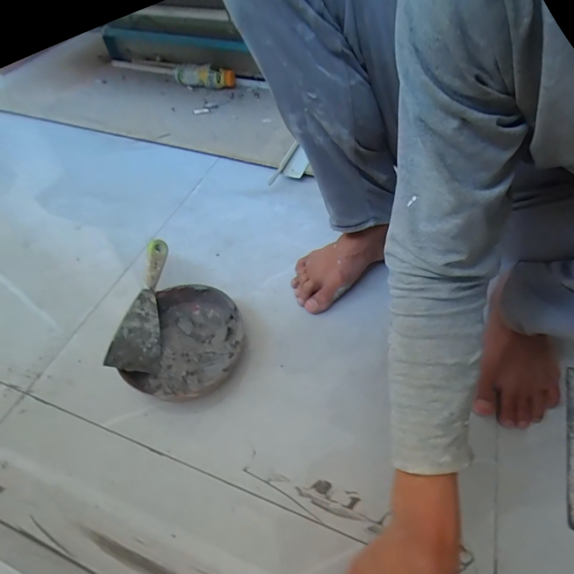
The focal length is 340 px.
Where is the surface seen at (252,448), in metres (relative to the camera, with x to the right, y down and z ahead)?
(-0.043, 0.199, 0.420)

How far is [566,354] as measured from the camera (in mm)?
468

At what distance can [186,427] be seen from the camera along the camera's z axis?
439 millimetres

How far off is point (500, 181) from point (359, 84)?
0.170m

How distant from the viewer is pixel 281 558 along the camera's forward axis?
0.353 meters

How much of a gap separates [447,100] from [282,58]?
17.1cm

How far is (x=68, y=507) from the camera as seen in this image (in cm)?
39.0

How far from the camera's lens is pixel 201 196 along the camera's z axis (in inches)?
28.45

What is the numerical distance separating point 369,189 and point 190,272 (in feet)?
1.037

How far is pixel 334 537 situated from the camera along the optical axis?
0.362 meters

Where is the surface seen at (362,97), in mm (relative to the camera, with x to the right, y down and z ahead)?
(77, -193, 348)

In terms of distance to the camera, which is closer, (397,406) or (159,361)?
(397,406)

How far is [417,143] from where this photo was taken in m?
0.271

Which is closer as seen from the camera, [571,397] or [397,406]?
[397,406]

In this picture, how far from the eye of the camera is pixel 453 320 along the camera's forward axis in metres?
0.313

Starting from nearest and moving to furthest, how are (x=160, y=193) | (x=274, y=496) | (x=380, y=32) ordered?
(x=380, y=32) < (x=274, y=496) < (x=160, y=193)

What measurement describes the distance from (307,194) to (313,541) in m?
0.562

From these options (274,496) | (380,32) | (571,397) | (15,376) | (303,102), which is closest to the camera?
(380,32)

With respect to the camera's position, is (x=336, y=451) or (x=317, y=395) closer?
(x=336, y=451)

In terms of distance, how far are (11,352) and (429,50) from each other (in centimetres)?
63.8

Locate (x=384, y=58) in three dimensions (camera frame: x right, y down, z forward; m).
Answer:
(0.091, -0.214, 0.319)

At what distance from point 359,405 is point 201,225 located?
1.406ft

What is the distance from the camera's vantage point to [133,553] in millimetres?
360
